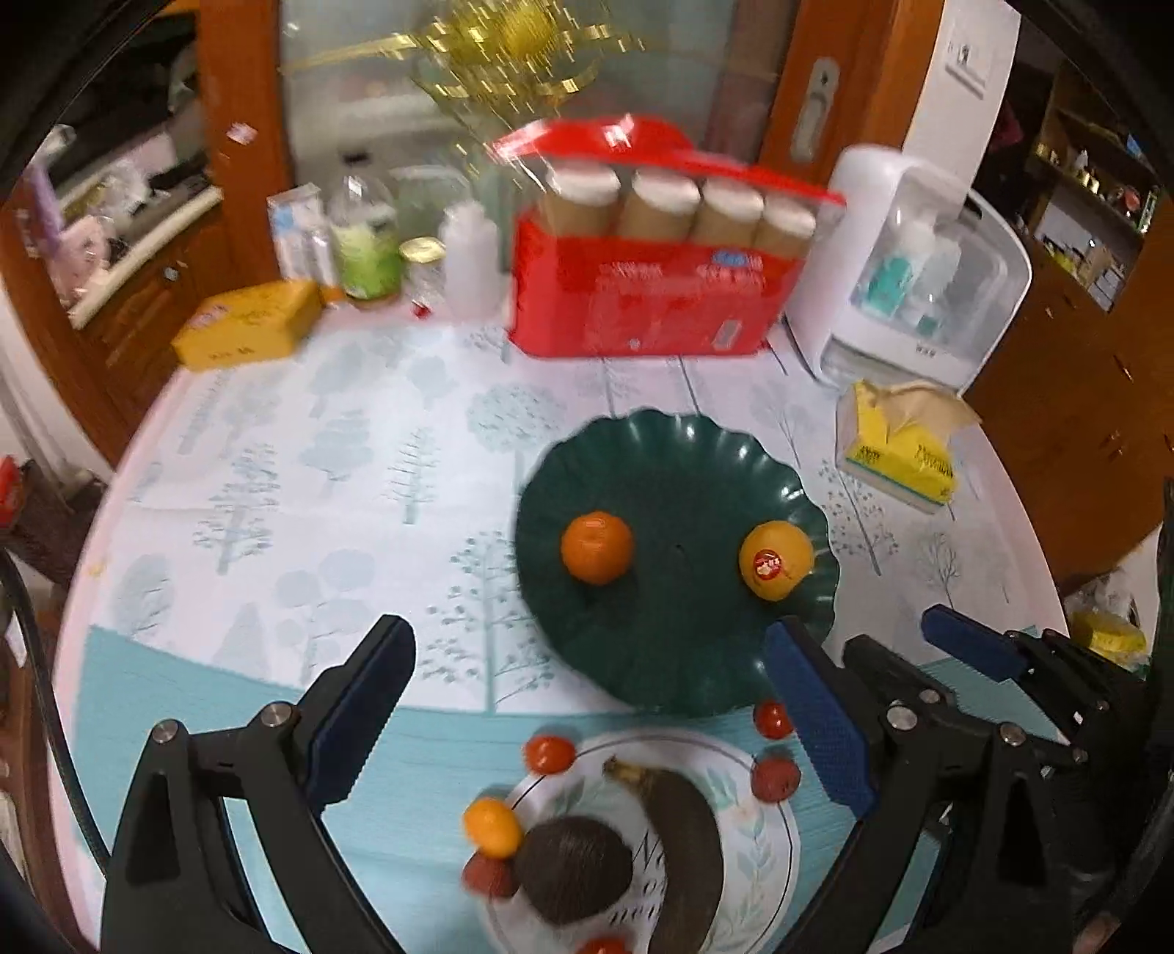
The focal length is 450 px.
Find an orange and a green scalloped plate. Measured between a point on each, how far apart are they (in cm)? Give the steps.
Orange: pixel (596, 548), depth ≈ 27.5 cm
Green scalloped plate: pixel (670, 637), depth ≈ 28.3 cm
Gap across the image ≈ 7.8 cm
Depth gap = 28.3 − 27.5 = 0.8 cm
Straight-line distance = √(gap across the image² + depth gap²) = √(7.8² + 0.8²) = 7.8 cm
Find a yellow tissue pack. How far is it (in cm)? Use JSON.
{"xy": [263, 323], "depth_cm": 37.2}
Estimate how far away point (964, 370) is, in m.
0.388
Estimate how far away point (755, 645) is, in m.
0.282
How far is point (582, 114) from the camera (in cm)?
38.5
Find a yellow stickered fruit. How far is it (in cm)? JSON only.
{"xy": [776, 555], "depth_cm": 27.6}
